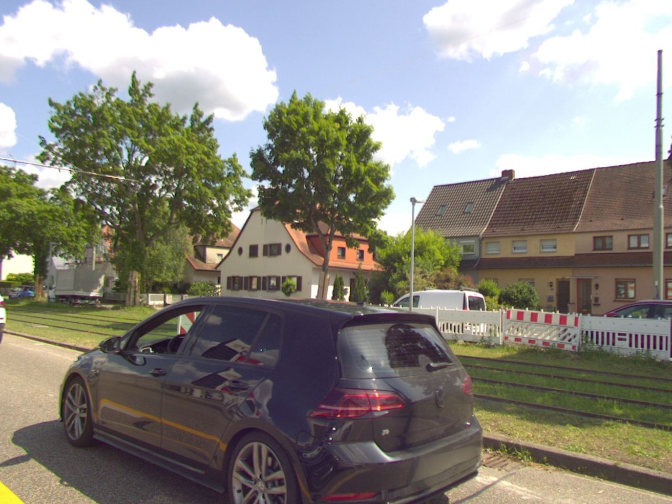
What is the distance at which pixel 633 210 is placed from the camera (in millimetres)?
30481

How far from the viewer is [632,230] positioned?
2900 centimetres

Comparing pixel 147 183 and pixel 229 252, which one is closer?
pixel 147 183

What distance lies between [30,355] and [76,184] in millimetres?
26283

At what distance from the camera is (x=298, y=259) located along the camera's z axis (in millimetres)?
42024

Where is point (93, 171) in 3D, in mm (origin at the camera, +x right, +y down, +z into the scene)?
(-14541, -4697, 31431)

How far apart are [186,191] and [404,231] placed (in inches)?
587

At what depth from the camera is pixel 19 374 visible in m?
8.61

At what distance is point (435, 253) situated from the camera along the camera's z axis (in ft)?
110

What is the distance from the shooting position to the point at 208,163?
31.3 m

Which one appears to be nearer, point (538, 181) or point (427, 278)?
point (427, 278)

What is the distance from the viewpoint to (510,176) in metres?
38.9

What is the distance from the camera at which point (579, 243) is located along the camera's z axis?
3100 cm

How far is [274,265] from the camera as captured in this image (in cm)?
4405

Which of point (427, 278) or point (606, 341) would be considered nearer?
point (606, 341)

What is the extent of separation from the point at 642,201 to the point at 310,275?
23585 mm

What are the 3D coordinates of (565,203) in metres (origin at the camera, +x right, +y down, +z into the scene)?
(15.49, -3.15, 34.02)

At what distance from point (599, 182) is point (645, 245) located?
6.38 meters

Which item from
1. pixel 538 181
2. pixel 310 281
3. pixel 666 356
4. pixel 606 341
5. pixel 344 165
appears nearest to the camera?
pixel 666 356

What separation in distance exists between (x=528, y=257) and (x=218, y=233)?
21911mm

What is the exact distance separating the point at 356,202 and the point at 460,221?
20729 mm

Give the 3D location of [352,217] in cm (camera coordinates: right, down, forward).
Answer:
(65, -124, 1905)

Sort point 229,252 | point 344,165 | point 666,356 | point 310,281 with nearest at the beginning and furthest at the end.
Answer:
point 666,356 < point 344,165 < point 310,281 < point 229,252
